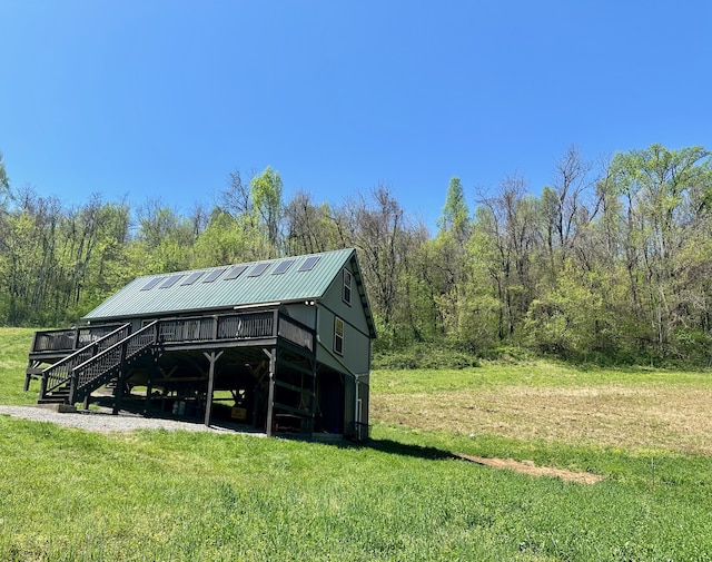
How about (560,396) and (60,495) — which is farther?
(560,396)

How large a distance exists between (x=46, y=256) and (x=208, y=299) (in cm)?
3775

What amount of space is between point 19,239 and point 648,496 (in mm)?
52876

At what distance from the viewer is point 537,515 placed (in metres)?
6.75

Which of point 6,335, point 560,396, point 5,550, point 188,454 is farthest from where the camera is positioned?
point 6,335

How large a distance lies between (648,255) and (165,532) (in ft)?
137

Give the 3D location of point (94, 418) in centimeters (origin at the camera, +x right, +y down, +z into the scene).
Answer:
(-697, 367, 1343)

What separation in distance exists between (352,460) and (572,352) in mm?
29061

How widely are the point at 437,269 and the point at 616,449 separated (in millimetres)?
27590

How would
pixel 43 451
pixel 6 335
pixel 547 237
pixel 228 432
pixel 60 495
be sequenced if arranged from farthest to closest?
1. pixel 547 237
2. pixel 6 335
3. pixel 228 432
4. pixel 43 451
5. pixel 60 495

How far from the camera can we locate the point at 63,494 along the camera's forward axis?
6.28 metres

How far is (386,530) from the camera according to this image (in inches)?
224

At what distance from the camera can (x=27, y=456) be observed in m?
7.95

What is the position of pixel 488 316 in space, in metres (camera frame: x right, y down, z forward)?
(10.37, 2.78, 39.38)

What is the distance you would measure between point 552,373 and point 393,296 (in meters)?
14.6

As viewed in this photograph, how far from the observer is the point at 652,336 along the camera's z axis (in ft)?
118

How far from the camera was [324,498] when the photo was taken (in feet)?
23.7

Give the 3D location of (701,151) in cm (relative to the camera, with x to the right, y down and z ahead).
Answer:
(2731, -1020, 3991)

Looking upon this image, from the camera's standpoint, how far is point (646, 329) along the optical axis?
3628cm

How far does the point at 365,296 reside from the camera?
22.6 metres

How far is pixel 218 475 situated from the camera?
28.7 feet

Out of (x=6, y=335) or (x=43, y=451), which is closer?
(x=43, y=451)

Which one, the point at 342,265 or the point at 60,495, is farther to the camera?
the point at 342,265
